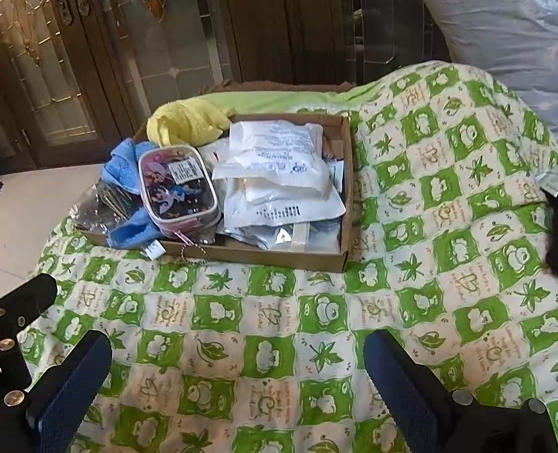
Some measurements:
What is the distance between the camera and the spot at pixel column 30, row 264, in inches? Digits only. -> 37.5
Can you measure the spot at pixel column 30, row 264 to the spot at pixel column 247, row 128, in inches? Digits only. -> 45.6
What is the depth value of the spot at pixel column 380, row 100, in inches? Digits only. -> 14.3
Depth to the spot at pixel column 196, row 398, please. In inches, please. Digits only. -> 8.5
